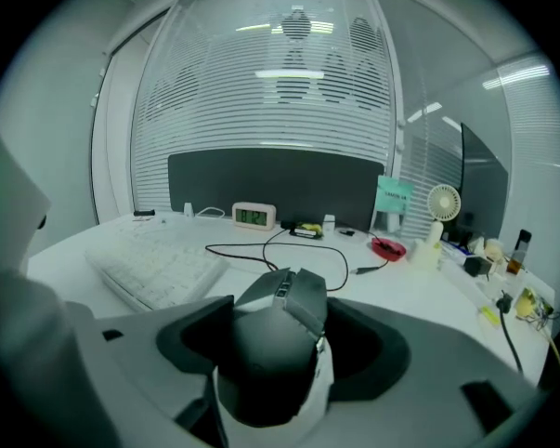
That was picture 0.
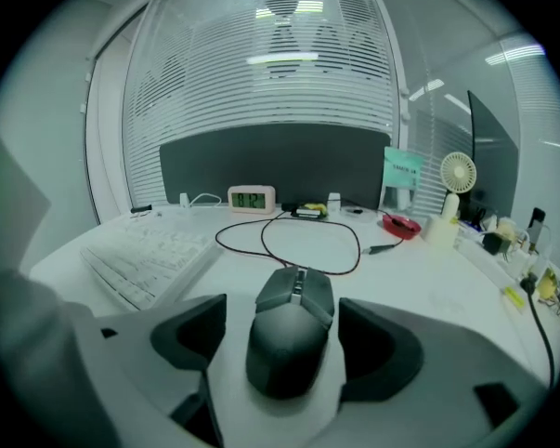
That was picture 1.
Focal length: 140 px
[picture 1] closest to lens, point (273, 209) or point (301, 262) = Point (301, 262)
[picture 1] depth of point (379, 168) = 35.9 centimetres
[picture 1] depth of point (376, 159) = 35.0 centimetres
